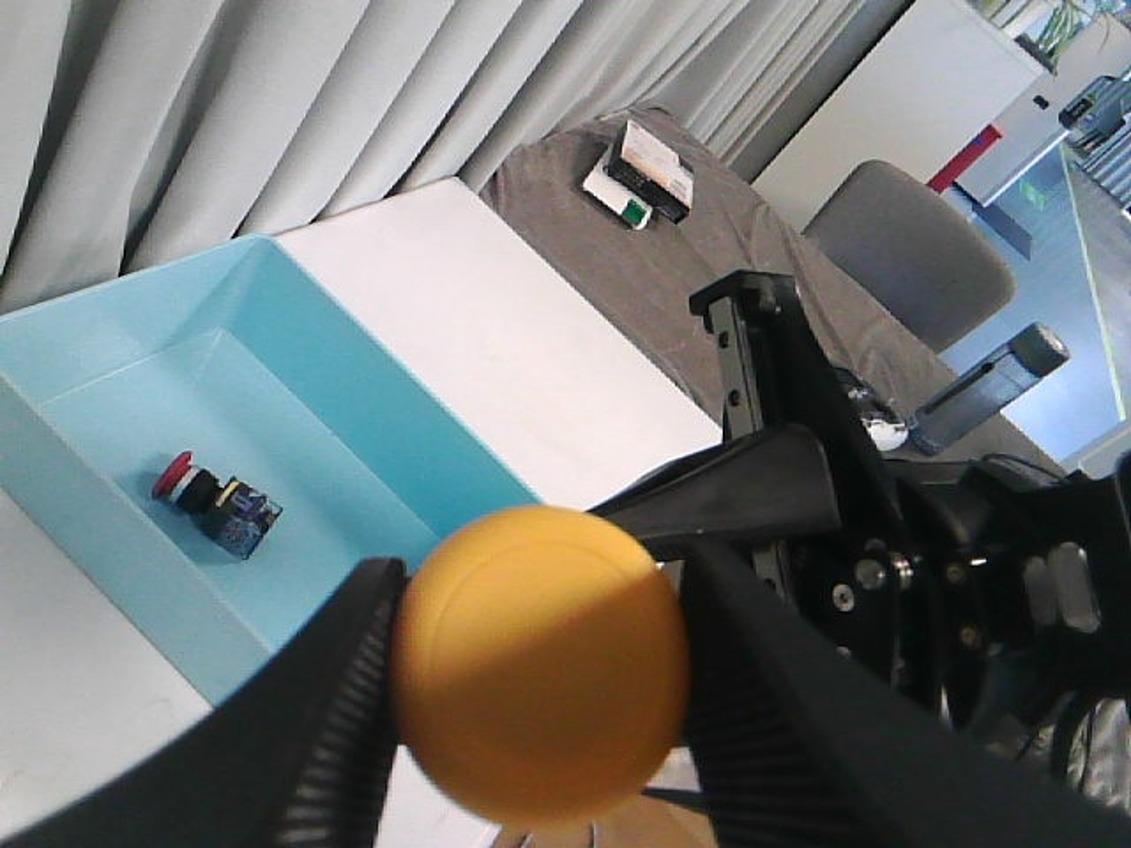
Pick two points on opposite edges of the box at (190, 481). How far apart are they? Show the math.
Physical span ~ 24.5 cm
Edge pixels: (92, 577), (356, 322)
Span in pixels = sqrt((356 - 92)**2 + (577 - 322)**2) = 367 px
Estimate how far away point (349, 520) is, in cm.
65.9
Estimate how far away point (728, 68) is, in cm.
157.9
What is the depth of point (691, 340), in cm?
113.4
